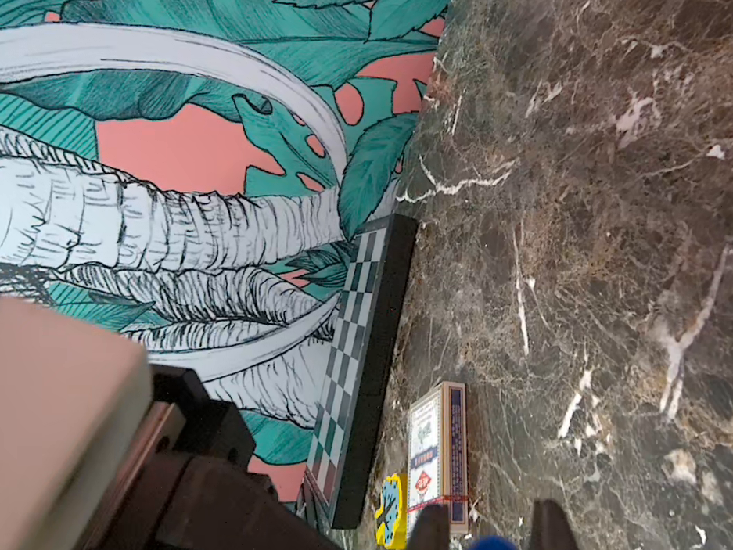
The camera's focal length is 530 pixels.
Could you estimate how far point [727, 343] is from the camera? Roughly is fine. 7 in
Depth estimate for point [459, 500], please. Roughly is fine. 14 in
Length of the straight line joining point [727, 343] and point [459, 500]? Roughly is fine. 8 in
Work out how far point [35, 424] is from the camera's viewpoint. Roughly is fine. 3 in
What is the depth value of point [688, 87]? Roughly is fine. 8 in
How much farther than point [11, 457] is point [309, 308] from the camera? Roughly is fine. 25 in
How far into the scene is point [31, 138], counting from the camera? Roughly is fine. 24 in
